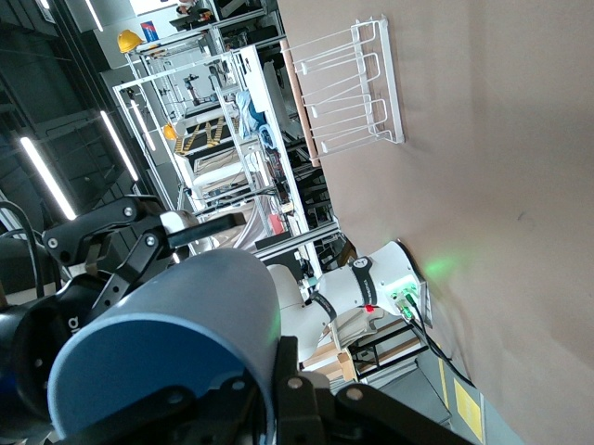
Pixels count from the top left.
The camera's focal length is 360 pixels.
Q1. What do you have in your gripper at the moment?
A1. I'm holding a blue-grey cup.

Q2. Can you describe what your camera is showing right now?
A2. A blue-grey cup is in front of me above a plain brownish table with a white wire rack on it, and a white robot arm and cluttered metal shelving are in the background.

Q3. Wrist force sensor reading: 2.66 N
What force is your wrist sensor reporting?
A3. 2.66 N

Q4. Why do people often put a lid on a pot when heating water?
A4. A lid keeps the heat in, so the water boils faster.

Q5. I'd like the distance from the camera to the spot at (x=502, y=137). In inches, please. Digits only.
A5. 18.0

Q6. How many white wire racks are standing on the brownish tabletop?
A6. There is one white wire rack on the tabletop.

